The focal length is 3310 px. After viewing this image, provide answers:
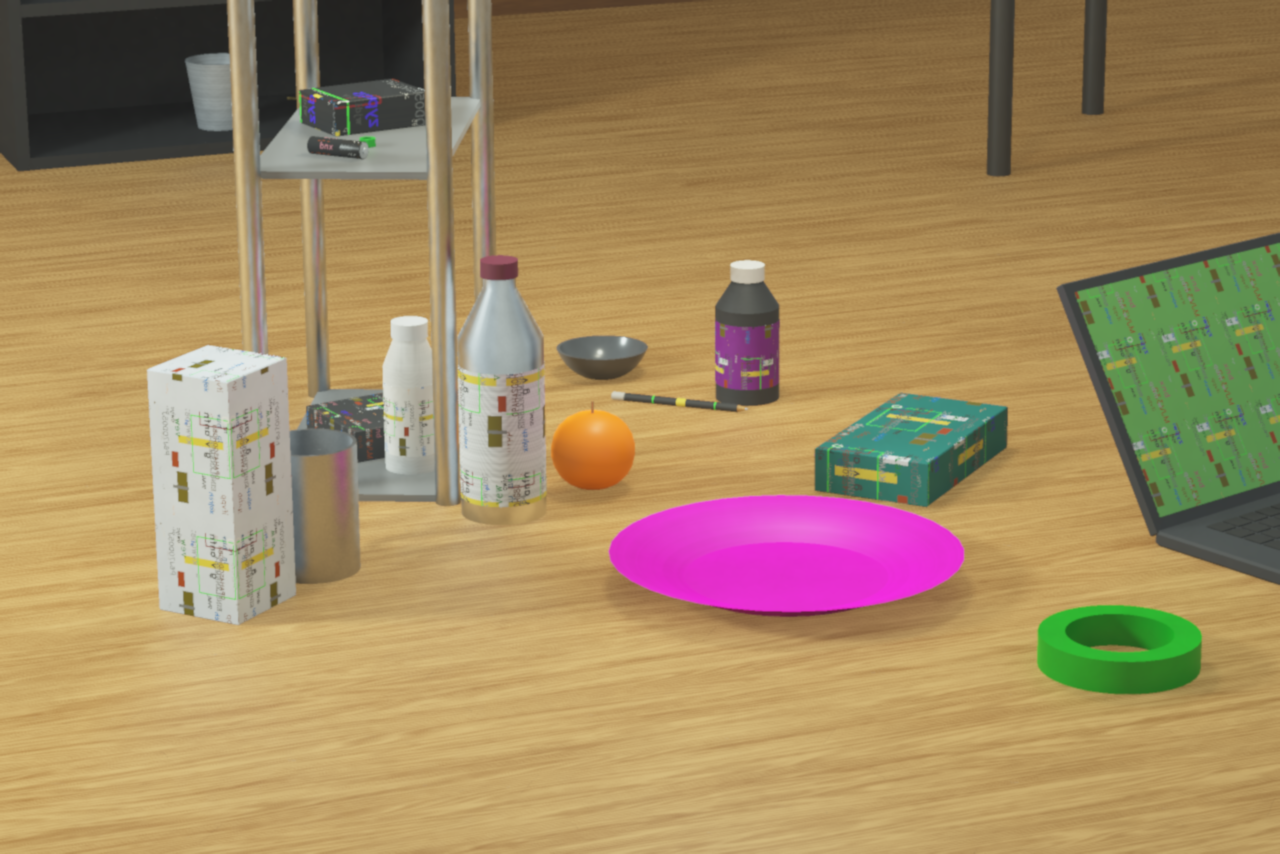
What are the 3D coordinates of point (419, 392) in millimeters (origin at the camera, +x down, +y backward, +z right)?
(-28, -2708, -180)

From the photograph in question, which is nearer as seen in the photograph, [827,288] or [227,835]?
[227,835]

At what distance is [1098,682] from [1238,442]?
1.434ft

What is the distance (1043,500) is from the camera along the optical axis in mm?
2669

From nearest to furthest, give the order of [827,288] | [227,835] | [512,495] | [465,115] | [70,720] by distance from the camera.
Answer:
1. [227,835]
2. [70,720]
3. [512,495]
4. [465,115]
5. [827,288]

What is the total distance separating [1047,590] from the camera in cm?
246.4

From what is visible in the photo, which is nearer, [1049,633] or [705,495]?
[1049,633]

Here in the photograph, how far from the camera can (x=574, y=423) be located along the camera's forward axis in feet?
8.797

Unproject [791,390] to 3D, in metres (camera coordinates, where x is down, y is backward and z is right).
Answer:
(-0.033, -2.977, 0.136)

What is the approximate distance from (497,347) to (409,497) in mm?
172

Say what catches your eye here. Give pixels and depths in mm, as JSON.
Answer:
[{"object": "bowl", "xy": [602, 355], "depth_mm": 3057}, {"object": "box", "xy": [362, 107], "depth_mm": 2734}]

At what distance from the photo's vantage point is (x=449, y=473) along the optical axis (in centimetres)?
265.8

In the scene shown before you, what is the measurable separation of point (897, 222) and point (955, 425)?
34.75 inches

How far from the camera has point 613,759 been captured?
215.9cm

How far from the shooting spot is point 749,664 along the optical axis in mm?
2322

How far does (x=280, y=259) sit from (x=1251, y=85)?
4.854 feet

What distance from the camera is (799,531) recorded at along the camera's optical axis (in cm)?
257.3

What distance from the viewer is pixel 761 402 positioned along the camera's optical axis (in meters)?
2.932
